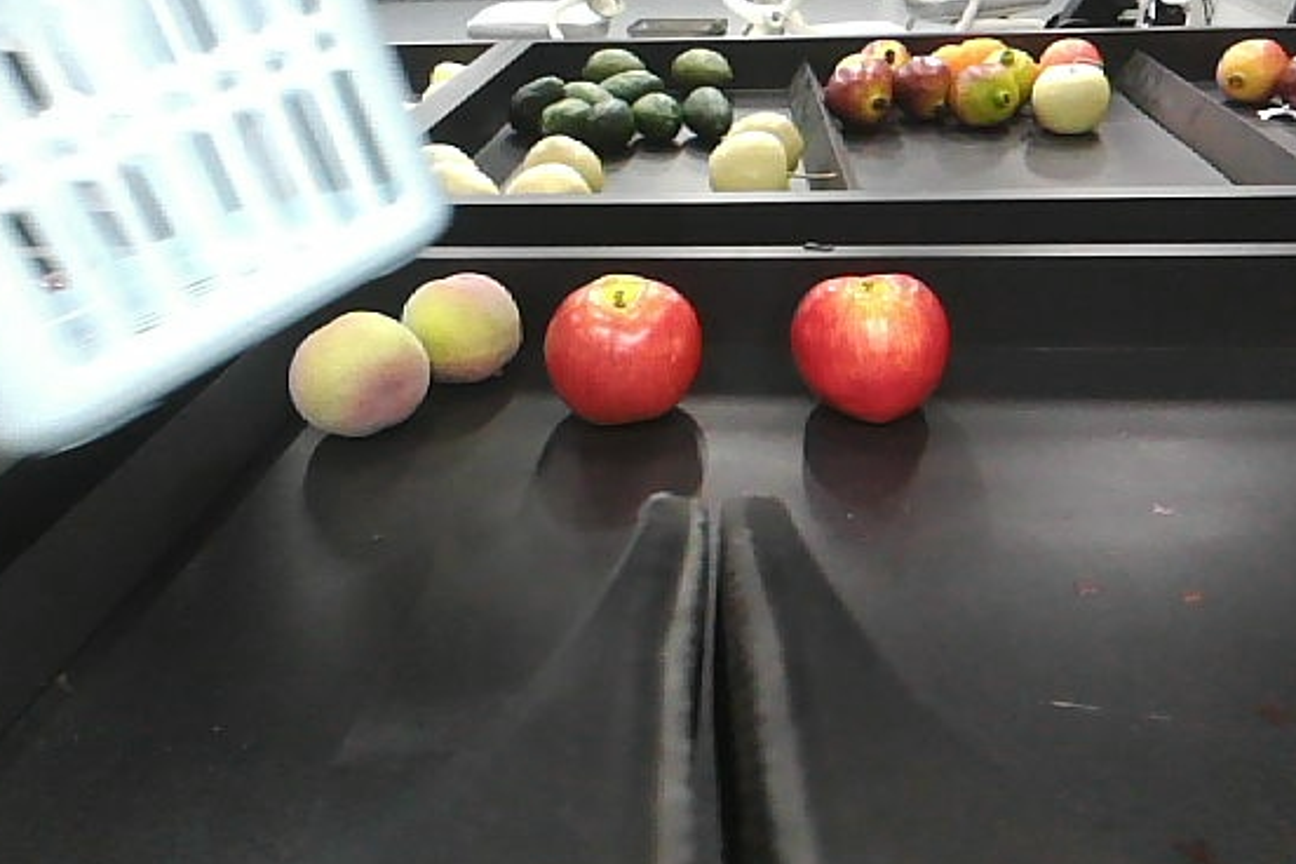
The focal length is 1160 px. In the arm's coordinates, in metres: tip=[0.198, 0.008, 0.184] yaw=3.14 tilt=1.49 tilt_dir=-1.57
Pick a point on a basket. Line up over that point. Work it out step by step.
Basket: pixel (196, 165)
Going straight down, the gripper lands: below the image
Offset right in the image ≈ -0.176 m
Offset up in the image ≈ 0.289 m
Image right, in the arm's axes = (cos(yaw), sin(yaw)) = (cos(3.14), sin(3.14)) = (-1.000, 0.002)
Image up, in the arm's axes = (-sin(yaw), cos(yaw)) = (-0.002, -1.000)
Move = offset right × image right + offset up × image up = -0.176 × (-1.000, 0.002) + 0.289 × (-0.002, -1.000) = (0.175, -0.289) m
Goal = tip + move = (0.198, 0.008) + (0.175, -0.289) = (0.373, -0.281) m
Length of the move = √(0.175² + (-0.289)²) = 0.338 m
Already lined up (within 0.02 m)? 0.338 ≥ 0.02, so no
